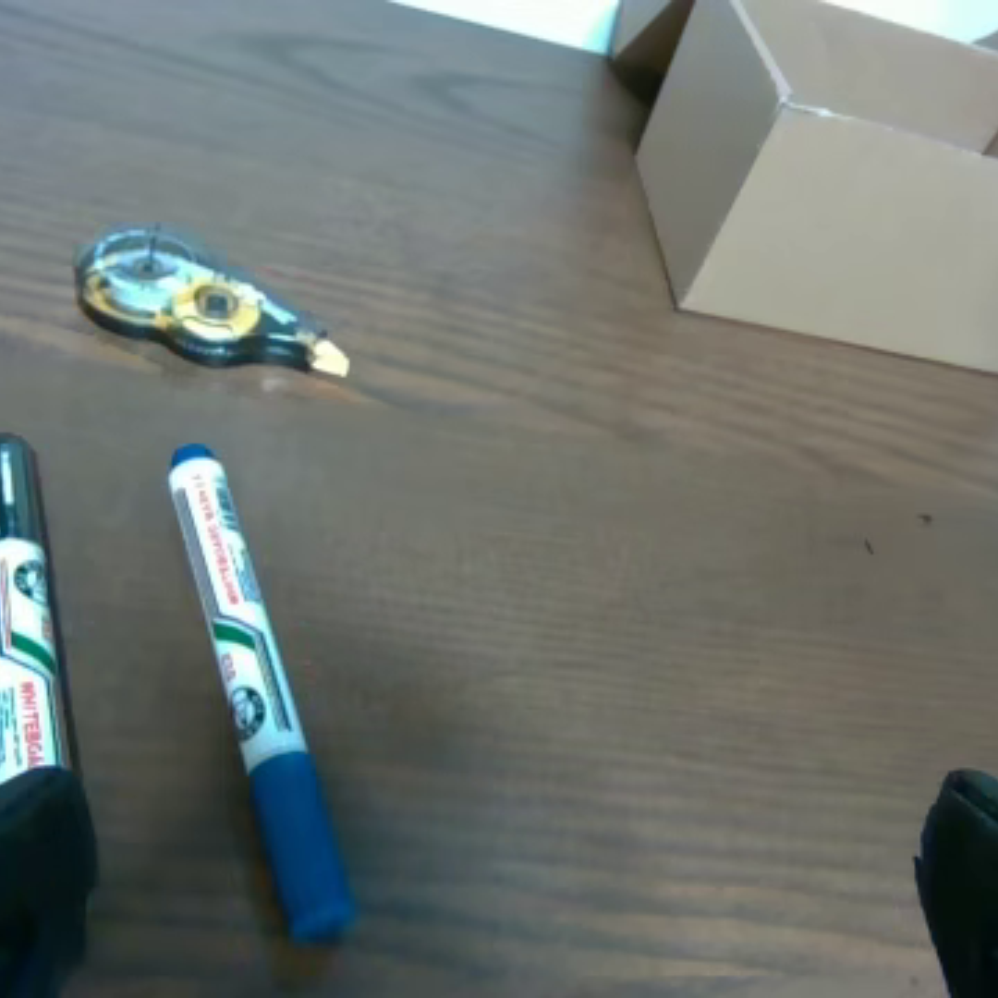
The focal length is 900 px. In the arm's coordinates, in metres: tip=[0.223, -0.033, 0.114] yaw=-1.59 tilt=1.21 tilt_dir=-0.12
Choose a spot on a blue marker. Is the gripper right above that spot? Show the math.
Blue marker: pixel (256, 688)
Spot straight below the gripper: below the image
Offset right in the image ~ -0.030 m
Offset up in the image ~ 0.072 m
Image right, in the arm's axes = (cos(yaw), sin(yaw)) = (cos(-1.59), sin(-1.59)) = (-0.019, -1.000)
Image up, in the arm's axes = (-sin(yaw), cos(yaw)) = (1.000, -0.019)
Move = offset right * image right + offset up * image up = -0.030 * (-0.019, -1.000) + 0.072 * (1.000, -0.019) = (0.073, 0.029) m
Goal = tip + move = (0.223, -0.033) + (0.073, 0.029) = (0.296, -0.004) m
Length of the move = sqrt(0.073**2 + 0.029**2) = 0.079 m
Lined up (within 0.02 m)? 0.079 >= 0.02, so no
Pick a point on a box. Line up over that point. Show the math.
Box: pixel (910, 209)
Spot straight below the gripper: below the image
Offset right in the image ~ 0.183 m
Offset up in the image ~ 0.295 m
Image right, in the arm's axes = (cos(yaw), sin(yaw)) = (cos(-1.59), sin(-1.59)) = (-0.019, -1.000)
Image up, in the arm's axes = (-sin(yaw), cos(yaw)) = (1.000, -0.019)
Move = offset right * image right + offset up * image up = 0.183 * (-0.019, -1.000) + 0.295 * (1.000, -0.019) = (0.292, -0.189) m
Goal = tip + move = (0.223, -0.033) + (0.292, -0.189) = (0.515, -0.222) m
Length of the move = sqrt(0.292**2 + (-0.189)**2) = 0.348 m
Lined up before moving (within 0.02 m)? 0.348 >= 0.02, so no
